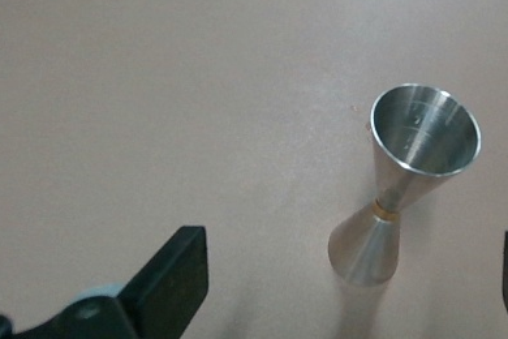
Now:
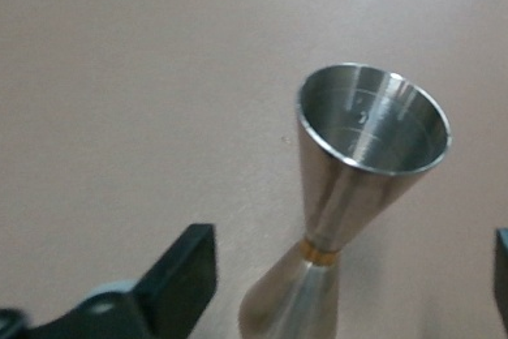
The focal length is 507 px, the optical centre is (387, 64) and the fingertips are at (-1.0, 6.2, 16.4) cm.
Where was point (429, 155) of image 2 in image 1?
[465, 157]
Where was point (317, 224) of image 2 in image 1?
[383, 193]
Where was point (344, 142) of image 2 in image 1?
[404, 137]
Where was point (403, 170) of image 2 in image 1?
[446, 168]
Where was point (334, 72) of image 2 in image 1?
[396, 91]
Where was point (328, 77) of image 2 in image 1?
[392, 95]
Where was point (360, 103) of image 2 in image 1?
[415, 110]
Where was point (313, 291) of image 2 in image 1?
[381, 237]
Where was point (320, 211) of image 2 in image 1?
[386, 184]
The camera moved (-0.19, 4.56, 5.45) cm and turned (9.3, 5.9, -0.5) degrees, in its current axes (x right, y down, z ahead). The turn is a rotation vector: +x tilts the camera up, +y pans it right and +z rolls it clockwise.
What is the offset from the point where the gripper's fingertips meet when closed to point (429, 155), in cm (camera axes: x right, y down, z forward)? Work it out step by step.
Same point in image 1: (465, 157)
Lens distortion: small
Without the rotation = (465, 157) rotated by (-9.3, -5.9, 0.5) degrees = (413, 245)
Parallax in y = 245 - 155 = 90 px
Pixels from centre = 245 - 64 = 181 px
Depth = (focal length * move down - pixels from centre * move ahead) / parallax = (507 * 4.56 - 181 * 5.45) / 90 = (2311.92 - 986.45) / 90 = 1325.47 / 90 = 14.7 cm
Right of the camera = (x - centre x) * depth / focal length = (429 - 387) * 14.7 / 507 = 1.2 cm
Down from the camera = (y - centre y) * depth / focal length = (155 - 64) * 14.7 / 507 = 2.6 cm
From the fingertips = (right, down, depth) - fingertips = (1.2, 2.6, 14.7) - (-1.0, 6.2, 16.4) = (2.2, -3.6, -1.7) cm
If I closed now, would that point be between the fingertips? no
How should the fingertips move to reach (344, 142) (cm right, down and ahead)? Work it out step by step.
Same point in image 1: (404, 137)
Lens distortion: small
Without the rotation = (404, 137) rotated by (-9.3, -5.9, 0.5) degrees = (350, 224)
Parallax in y = 224 - 142 = 82 px
Pixels from centre = 224 - 64 = 160 px
Depth = (focal length * move down - pixels from centre * move ahead) / parallax = (507 * 4.56 - 160 * 5.45) / 82 = (2311.92 - 872) / 82 = 1439.92 / 82 = 17.6 cm
Right of the camera = (x - centre x) * depth / focal length = (344 - 387) * 17.6 / 507 = -1.5 cm
Down from the camera = (y - centre y) * depth / focal length = (142 - 64) * 17.6 / 507 = 2.7 cm
From the fingertips = (right, down, depth) - fingertips = (-1.5, 2.7, 17.6) - (-1.0, 6.2, 16.4) = (-0.5, -3.5, 1.2) cm
If I closed now, would that point be between the fingertips? no
